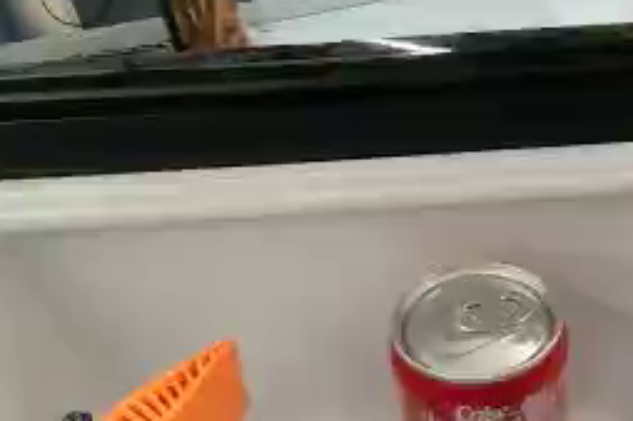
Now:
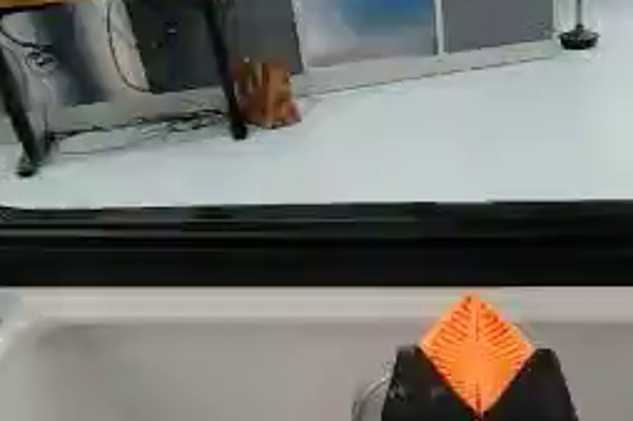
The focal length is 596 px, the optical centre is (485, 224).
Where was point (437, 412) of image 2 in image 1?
moved
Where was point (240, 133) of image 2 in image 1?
hidden
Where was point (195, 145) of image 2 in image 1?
hidden
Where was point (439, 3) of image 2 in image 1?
out of view
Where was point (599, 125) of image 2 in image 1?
hidden
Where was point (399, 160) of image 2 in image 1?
hidden
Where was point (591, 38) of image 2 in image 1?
out of view
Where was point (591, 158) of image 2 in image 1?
hidden
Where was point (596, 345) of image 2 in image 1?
out of view
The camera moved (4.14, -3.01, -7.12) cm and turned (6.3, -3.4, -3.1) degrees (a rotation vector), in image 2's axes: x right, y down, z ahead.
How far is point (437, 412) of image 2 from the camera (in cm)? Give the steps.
Same point in image 1: it moved, so can't triangulate
Depth by eye: about 14.5 cm
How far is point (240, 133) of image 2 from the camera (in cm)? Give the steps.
Same point in image 1: hidden, so can't triangulate
Depth by eye: about 293.3 cm
